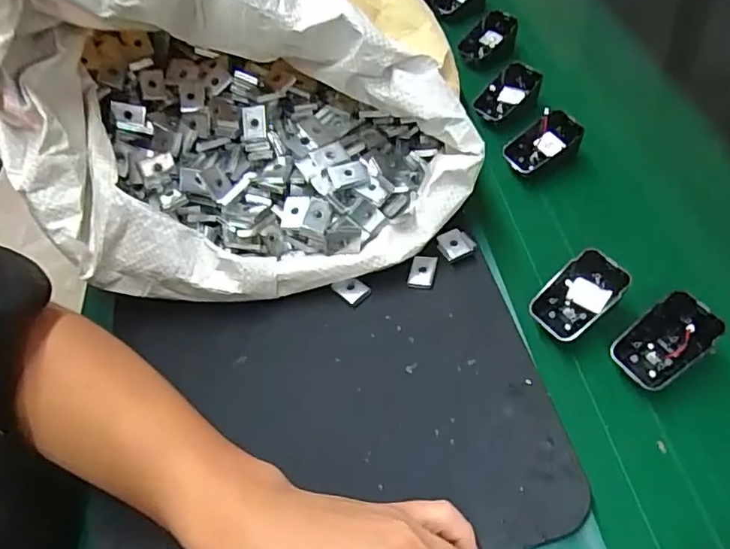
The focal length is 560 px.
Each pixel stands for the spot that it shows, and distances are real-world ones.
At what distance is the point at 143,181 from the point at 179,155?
0.04 metres

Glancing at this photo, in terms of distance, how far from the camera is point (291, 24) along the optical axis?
1.318ft

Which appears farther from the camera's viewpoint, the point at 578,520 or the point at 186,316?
the point at 186,316

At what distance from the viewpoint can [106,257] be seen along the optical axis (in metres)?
0.43

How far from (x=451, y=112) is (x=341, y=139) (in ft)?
0.31

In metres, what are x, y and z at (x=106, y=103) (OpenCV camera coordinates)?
(-0.215, -0.143, 0.494)

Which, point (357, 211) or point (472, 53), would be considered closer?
point (357, 211)

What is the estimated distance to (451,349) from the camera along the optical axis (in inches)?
15.85

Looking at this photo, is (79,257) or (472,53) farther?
(472,53)

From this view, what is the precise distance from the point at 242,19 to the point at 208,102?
105 mm

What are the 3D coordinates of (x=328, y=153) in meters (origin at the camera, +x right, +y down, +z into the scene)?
(-0.028, -0.098, 0.455)

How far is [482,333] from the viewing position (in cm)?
40.6

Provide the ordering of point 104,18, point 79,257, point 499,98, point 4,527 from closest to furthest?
point 4,527 → point 104,18 → point 79,257 → point 499,98

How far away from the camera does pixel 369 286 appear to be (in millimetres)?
452

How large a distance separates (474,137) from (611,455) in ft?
0.81

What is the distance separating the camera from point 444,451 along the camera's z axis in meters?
0.36

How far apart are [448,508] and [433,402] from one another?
90mm

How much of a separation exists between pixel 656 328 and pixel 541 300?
82 mm

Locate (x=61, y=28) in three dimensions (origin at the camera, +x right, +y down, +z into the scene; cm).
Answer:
(-21.2, -17.4, 41.9)

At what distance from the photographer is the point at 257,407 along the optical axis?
1.327 ft

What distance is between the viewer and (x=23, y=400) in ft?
1.06

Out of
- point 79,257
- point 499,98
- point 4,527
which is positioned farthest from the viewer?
point 499,98

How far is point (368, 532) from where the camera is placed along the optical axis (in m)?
0.26
